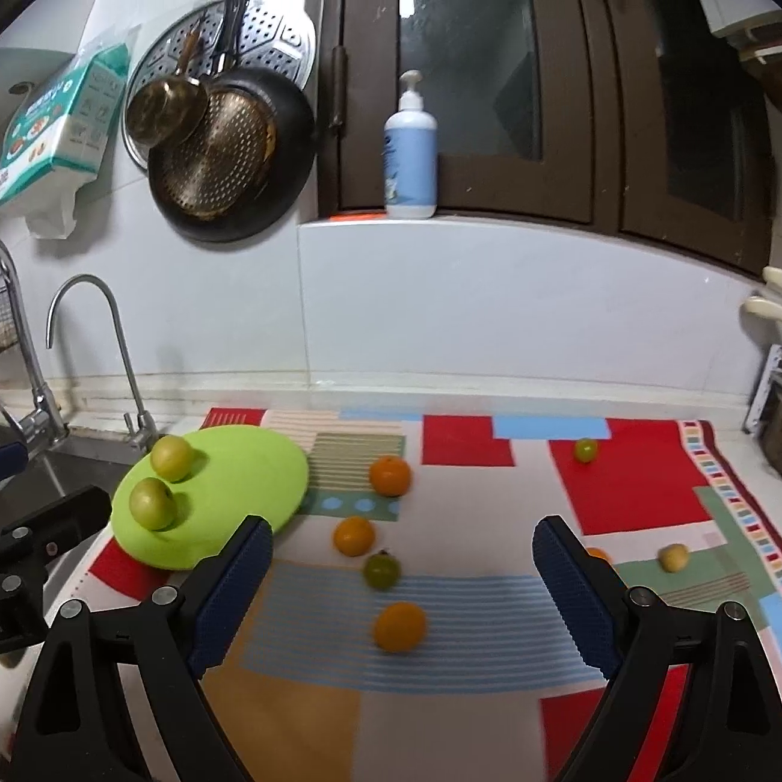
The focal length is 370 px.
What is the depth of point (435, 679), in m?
0.19
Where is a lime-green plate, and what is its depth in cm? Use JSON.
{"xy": [248, 471], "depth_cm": 36.9}
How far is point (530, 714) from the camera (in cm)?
16.4
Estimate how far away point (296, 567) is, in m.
0.27
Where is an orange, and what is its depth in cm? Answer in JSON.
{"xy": [402, 622], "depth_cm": 20.7}
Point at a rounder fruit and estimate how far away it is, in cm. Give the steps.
Pixel: (355, 533)
Opposite edges: (333, 536), (375, 536)
Span in the image = 375 − 333 = 42 px
True span ≈ 3.3 cm
Distance = focal length × true span ÷ span in the image = 370 × 3.3 ÷ 42 = 29.1 cm
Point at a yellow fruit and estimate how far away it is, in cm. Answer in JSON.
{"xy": [172, 457], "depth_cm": 33.3}
